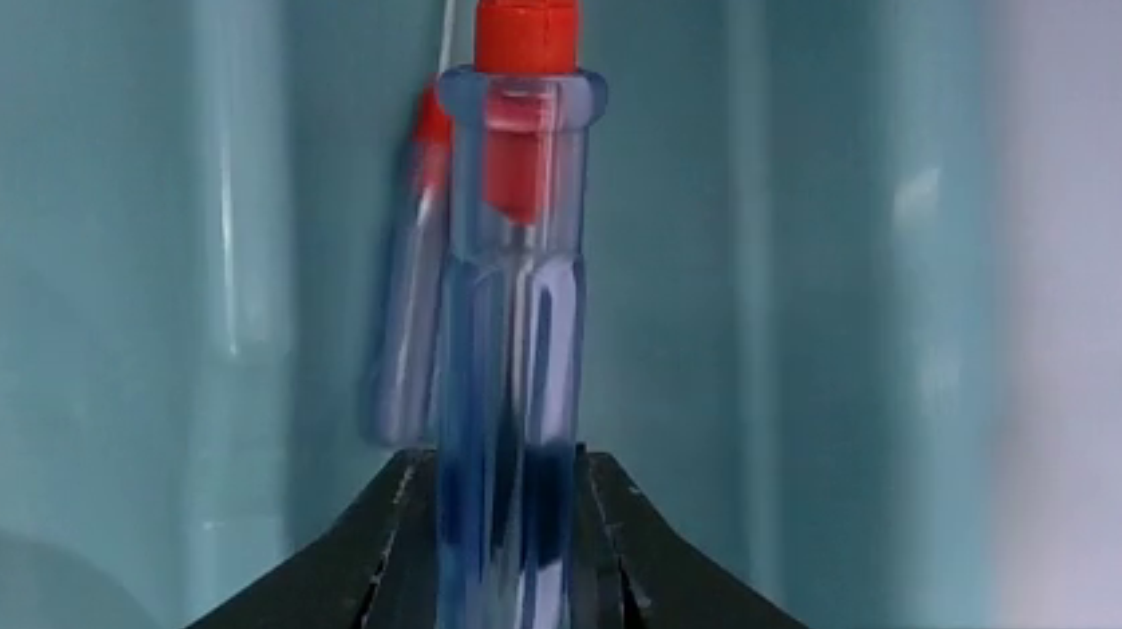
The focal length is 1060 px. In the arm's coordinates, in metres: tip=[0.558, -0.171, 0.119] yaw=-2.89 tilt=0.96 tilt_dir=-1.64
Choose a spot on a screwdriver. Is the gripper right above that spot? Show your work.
Screwdriver: at (523, 108)
Spot straight below the gripper: (499, 472)
Offset right in the picture: about -0.009 m (as if seen from straight overhead; perspective puts the point's pixel right of the landing spot)
Offset up in the picture: about 0.044 m
Picture right, in the arm's axes = (cos(yaw), sin(yaw)) = (cos(-2.89), sin(-2.89)) = (-0.969, -0.249)
Picture up, in the arm's axes = (-sin(yaw), cos(yaw)) = (0.249, -0.969)
Move = offset right * picture right + offset up * picture up = -0.009 * (-0.969, -0.249) + 0.044 * (0.249, -0.969) = (0.020, -0.040) m
Goal = tip + move = (0.558, -0.171) + (0.020, -0.040) = (0.578, -0.211) m
Length of the move = sqrt(0.020^2 + (-0.040)^2) = 0.045 m
Lined up (within 0.02 m)? 0.045 >= 0.02, so no
